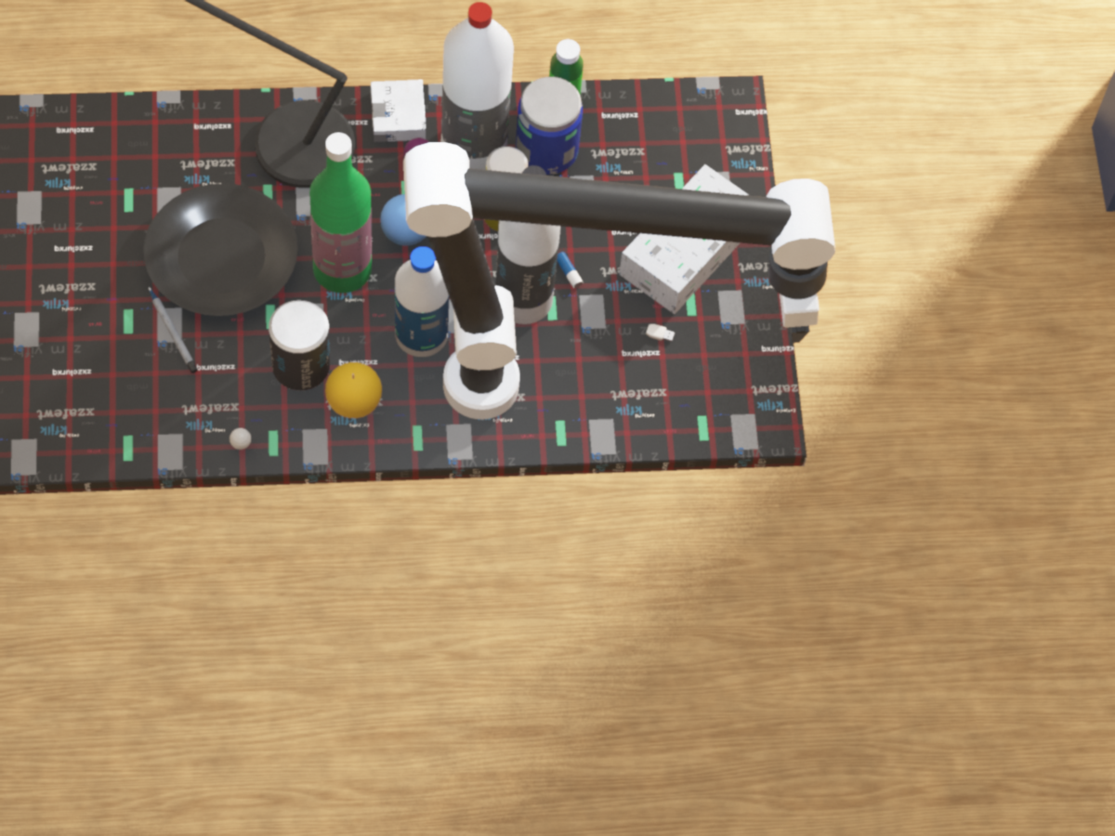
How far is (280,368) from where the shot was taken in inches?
141.86

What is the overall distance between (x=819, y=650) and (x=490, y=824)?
1.918 feet

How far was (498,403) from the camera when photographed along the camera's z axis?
11.851 feet

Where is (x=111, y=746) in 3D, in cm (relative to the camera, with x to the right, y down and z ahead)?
(-67.1, 49.4, 431.5)

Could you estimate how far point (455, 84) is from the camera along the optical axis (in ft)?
11.901

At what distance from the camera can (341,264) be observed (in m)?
3.644

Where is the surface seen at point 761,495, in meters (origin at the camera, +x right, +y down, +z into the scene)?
(0.324, 0.123, 4.560)

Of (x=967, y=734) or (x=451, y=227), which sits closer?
(x=451, y=227)

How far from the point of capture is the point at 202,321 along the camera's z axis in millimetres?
3681

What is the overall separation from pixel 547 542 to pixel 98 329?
3.474 feet

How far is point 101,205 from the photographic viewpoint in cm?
375.2

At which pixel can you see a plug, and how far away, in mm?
(660,333), 3699 mm

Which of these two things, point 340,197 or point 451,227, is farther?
point 340,197

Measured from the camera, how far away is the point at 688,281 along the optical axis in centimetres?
368.0

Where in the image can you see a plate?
[220,249]

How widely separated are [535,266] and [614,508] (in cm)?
102.7

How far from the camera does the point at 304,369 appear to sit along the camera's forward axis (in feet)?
11.773

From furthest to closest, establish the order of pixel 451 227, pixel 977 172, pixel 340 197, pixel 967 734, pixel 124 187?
pixel 977 172 > pixel 967 734 > pixel 124 187 > pixel 340 197 > pixel 451 227

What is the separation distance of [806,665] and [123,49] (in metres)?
1.578
